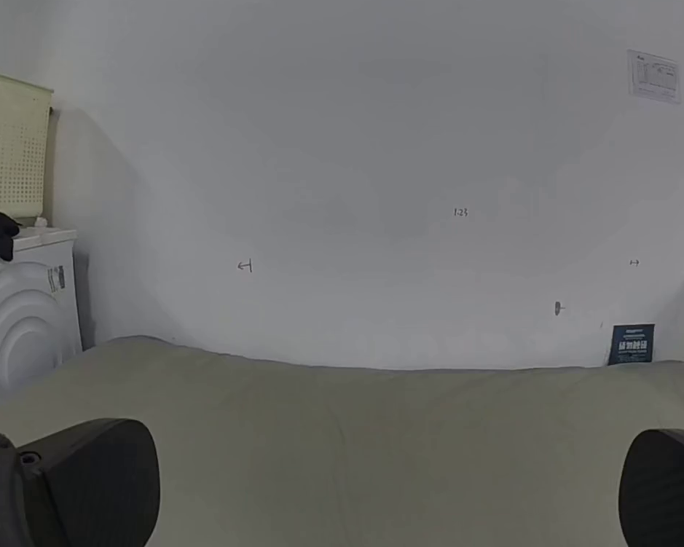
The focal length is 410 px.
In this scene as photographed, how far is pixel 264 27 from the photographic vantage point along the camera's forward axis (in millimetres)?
1126

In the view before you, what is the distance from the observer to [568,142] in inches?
42.54

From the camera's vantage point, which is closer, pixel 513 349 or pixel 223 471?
pixel 223 471

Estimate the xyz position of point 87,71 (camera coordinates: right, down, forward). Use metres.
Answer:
(-0.957, -0.701, 1.219)

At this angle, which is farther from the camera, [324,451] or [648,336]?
[648,336]

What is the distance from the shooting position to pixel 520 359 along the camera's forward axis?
1214 millimetres

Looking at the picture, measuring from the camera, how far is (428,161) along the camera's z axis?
1143 mm

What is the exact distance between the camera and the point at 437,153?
1.136 meters

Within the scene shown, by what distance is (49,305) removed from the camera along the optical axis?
109.1 centimetres

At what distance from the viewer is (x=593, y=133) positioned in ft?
3.491

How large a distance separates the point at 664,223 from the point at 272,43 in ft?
4.632

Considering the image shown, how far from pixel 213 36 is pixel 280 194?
57.3cm

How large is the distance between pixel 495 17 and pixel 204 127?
0.972 m

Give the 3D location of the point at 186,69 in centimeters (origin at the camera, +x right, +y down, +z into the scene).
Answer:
(-52.4, -64.3, 117.8)

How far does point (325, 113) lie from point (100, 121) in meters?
0.819

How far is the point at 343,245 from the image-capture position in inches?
47.79

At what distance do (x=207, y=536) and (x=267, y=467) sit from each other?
19.7 cm

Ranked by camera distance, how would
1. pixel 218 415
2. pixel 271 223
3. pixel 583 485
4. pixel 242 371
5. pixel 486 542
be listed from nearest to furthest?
pixel 486 542 < pixel 583 485 < pixel 218 415 < pixel 242 371 < pixel 271 223

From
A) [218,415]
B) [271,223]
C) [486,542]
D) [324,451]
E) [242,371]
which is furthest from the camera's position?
[271,223]

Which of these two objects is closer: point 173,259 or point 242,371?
point 242,371

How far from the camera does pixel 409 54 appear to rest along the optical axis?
109.3 cm

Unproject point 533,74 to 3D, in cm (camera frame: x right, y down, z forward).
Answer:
(57.2, -60.0, 105.6)

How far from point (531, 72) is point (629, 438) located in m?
1.048
